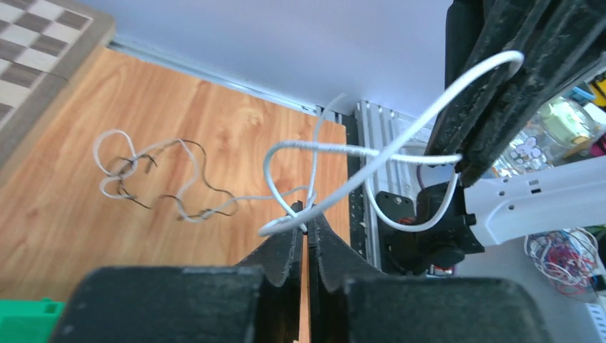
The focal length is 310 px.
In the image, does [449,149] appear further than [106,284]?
Yes

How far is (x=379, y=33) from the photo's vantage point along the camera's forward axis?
511 mm

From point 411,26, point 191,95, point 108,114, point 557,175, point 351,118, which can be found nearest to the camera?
point 557,175

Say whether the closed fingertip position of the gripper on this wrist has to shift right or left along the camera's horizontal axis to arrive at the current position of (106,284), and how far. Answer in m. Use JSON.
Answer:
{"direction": "left", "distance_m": 0.020}

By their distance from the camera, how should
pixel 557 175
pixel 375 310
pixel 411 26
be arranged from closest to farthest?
1. pixel 375 310
2. pixel 557 175
3. pixel 411 26

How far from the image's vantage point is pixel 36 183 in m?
0.324

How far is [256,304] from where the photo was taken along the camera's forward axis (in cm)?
3.2

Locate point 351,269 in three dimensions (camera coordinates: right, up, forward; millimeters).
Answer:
(11, -23, 75)

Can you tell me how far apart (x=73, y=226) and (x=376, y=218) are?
15.47 inches

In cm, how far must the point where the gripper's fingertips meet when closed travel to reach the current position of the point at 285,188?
30.1

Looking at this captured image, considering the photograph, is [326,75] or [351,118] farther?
[351,118]

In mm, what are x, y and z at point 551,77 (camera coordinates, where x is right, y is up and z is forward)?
(53, 21, 67)

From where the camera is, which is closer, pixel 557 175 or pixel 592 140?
pixel 557 175

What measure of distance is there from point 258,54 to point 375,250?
1.270ft

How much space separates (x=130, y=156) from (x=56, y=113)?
0.098 metres

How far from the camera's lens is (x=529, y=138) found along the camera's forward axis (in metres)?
0.621

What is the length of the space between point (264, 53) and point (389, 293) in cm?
56.6

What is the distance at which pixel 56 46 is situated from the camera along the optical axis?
387mm

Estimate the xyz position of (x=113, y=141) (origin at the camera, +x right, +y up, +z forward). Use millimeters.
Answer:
(-243, 41, 381)

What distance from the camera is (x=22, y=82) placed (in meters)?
0.347

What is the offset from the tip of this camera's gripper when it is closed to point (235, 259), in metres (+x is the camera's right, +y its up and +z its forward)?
(-0.086, -0.084, 0.219)

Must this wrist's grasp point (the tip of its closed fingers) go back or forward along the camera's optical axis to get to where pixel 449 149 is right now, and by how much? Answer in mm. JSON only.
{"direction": "back", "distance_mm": 71}

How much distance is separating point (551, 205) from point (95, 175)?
1.593ft

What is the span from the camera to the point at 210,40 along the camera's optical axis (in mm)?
524

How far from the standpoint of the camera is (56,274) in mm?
293

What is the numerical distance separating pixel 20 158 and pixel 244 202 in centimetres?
24.4

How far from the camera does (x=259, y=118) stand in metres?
0.496
